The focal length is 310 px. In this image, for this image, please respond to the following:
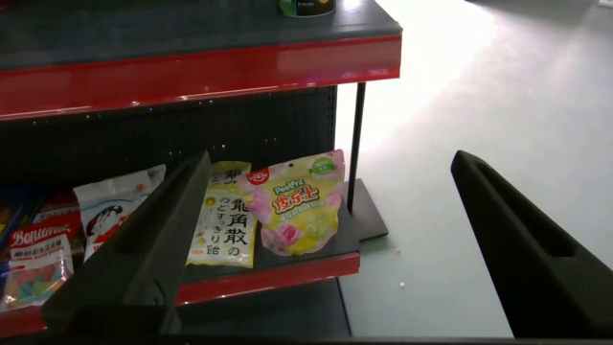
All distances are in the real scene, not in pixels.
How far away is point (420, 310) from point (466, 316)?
0.457 feet

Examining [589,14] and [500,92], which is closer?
[500,92]

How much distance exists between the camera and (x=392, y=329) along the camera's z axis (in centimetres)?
93.0

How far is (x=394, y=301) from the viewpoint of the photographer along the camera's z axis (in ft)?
3.221

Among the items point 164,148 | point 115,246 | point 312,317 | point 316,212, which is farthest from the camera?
point 312,317

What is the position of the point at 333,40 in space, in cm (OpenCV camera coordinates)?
(2.4, -12.1, 28.5)

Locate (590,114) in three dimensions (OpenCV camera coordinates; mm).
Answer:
(1416, -301, 1588)

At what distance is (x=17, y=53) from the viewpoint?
0.901 feet

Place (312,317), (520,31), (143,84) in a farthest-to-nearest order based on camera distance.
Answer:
(520,31) > (312,317) > (143,84)

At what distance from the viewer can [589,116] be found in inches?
62.07

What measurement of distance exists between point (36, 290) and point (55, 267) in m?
0.044

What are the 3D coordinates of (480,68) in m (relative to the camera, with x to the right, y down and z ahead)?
(1.009, -0.618, 1.842)

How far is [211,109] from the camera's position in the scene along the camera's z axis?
2.176 feet

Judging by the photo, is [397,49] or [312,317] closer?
[397,49]

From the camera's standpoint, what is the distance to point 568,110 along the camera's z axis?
160.7cm

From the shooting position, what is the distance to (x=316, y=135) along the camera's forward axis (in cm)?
75.8

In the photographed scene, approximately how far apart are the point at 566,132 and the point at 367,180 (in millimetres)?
1024

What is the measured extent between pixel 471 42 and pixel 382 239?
1.611 metres

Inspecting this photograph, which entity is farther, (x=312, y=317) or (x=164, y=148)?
(x=312, y=317)

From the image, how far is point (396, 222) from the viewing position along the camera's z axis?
1176 mm

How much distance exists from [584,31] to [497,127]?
1353 millimetres

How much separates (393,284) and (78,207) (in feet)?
2.908

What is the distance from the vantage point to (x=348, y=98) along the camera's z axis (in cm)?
170.9
